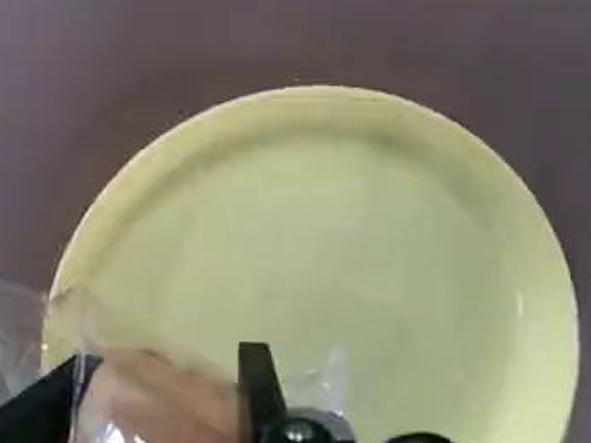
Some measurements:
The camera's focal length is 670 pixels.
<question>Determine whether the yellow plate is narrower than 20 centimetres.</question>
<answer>Yes.</answer>
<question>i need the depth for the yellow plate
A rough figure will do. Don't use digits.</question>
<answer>Twenty-four centimetres.</answer>
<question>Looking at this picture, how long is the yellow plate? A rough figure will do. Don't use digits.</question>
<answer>Seventeen centimetres.</answer>
